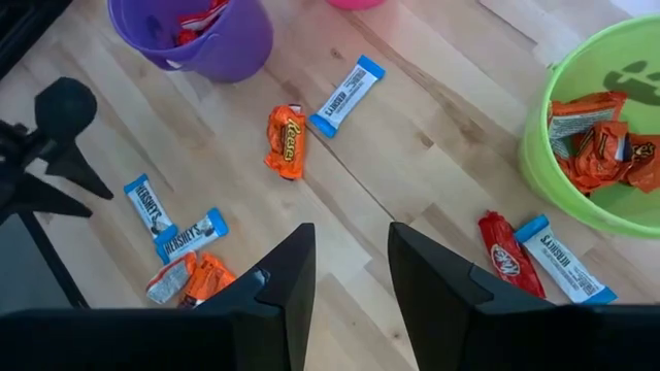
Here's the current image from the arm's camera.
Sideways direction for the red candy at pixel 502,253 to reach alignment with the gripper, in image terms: left.
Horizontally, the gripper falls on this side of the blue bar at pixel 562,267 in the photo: left
